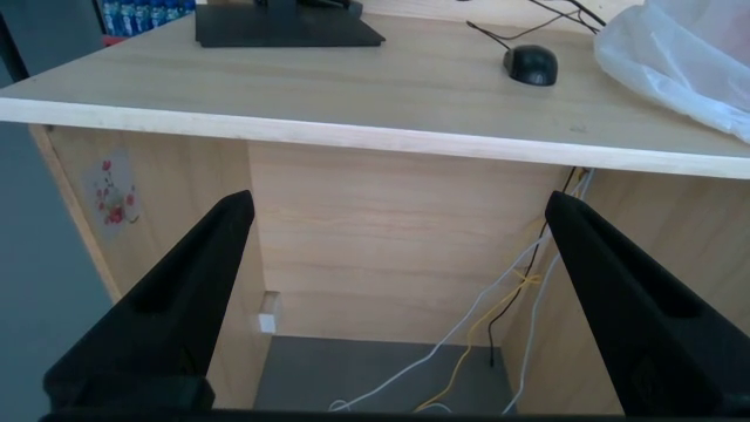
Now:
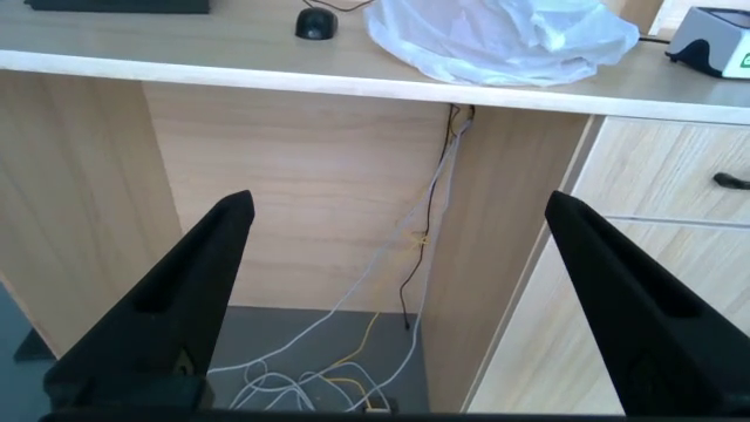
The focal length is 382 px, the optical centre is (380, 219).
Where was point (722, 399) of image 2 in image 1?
on the gripper
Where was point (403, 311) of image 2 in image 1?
[490, 345]
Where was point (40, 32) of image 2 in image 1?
[243, 80]
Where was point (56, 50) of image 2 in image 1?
[302, 112]
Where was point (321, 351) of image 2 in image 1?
[407, 390]
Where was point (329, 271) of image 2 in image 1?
[415, 304]
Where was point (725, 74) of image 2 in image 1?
out of view
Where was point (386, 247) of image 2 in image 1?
[480, 281]
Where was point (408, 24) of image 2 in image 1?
[720, 77]
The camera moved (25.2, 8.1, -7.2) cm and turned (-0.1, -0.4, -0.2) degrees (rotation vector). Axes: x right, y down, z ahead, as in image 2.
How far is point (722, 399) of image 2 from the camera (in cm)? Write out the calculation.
Same point in image 1: it moves with the camera, so can't triangulate
Depth ≈ 6.5 cm
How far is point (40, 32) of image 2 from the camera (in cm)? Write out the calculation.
Same point in image 1: (243, 80)
Lens distortion: too large to triangulate
Depth ≈ 40.1 cm
